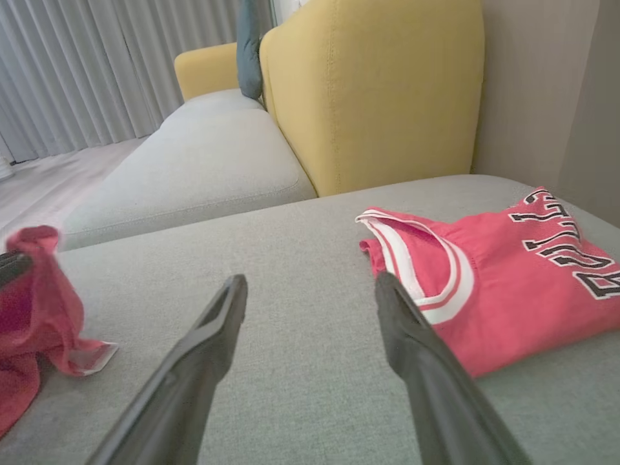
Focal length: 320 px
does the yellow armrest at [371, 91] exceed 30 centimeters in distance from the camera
yes
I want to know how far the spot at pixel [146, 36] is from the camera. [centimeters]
317.0 centimeters
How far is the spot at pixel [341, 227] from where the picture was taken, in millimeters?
389 millimeters
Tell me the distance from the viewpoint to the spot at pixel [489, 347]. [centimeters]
19.8 centimeters
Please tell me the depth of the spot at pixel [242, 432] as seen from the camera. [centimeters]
19.1 centimeters
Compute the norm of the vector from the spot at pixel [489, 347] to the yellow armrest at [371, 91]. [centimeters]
46.7 centimeters
